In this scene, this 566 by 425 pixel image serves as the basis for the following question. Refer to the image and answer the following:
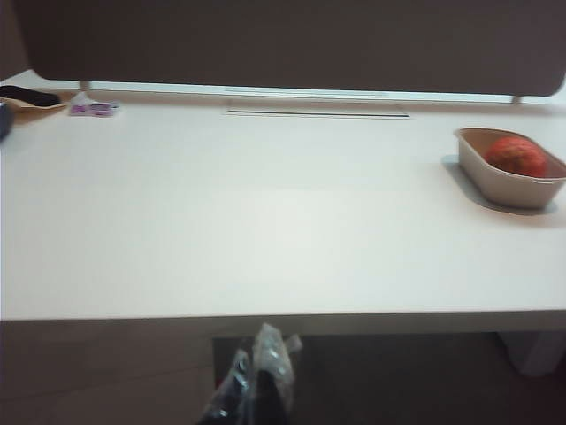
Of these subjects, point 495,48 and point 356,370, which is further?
point 356,370

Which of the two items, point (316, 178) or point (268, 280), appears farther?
point (316, 178)

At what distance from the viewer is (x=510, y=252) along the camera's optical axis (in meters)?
0.416

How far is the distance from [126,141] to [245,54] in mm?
356

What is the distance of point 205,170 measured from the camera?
550 millimetres

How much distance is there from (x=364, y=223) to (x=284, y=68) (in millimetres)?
544

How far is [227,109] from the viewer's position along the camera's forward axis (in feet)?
2.649

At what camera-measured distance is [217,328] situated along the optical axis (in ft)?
1.055

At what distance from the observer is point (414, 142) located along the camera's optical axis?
699mm

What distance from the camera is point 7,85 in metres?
0.889

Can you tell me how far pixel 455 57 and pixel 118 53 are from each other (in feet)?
2.372

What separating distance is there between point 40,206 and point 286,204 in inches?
10.74

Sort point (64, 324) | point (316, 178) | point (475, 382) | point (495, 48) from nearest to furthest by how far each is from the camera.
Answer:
1. point (64, 324)
2. point (316, 178)
3. point (495, 48)
4. point (475, 382)

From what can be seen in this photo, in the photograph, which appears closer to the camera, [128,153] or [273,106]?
[128,153]

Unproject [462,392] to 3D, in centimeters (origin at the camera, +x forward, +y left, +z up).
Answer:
(111.4, -47.3, -49.4)

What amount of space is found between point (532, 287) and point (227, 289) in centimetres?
27.6

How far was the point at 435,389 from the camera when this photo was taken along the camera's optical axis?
1.121m

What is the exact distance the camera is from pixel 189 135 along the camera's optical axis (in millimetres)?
667

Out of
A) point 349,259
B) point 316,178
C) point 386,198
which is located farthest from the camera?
point 316,178

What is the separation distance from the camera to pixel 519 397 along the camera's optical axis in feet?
3.637

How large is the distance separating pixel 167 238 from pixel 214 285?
8.9 cm

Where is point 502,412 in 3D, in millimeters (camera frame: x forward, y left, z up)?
(1072, -565, -528)

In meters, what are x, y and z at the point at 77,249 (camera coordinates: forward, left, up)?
(0.381, 0.201, -0.034)
